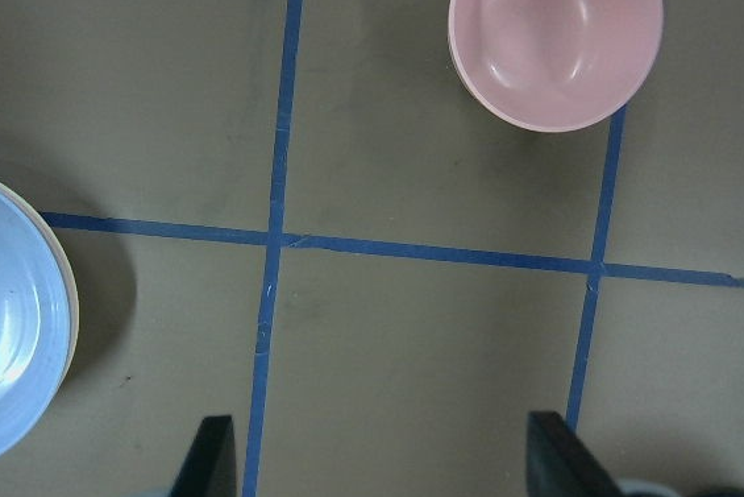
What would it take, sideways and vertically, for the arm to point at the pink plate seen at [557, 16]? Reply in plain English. Depth aside, aligning with the pink plate seen at [557, 16] needs a move of 13.8 cm to the right and 16.8 cm up.
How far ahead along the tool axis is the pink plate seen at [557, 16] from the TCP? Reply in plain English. Depth-wise, along the approach, the pink plate seen at [557, 16] lies in front of the fingers by 27.4 cm.
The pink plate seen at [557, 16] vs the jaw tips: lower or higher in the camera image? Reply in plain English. In the camera image, the pink plate seen at [557, 16] appears higher than the jaw tips.
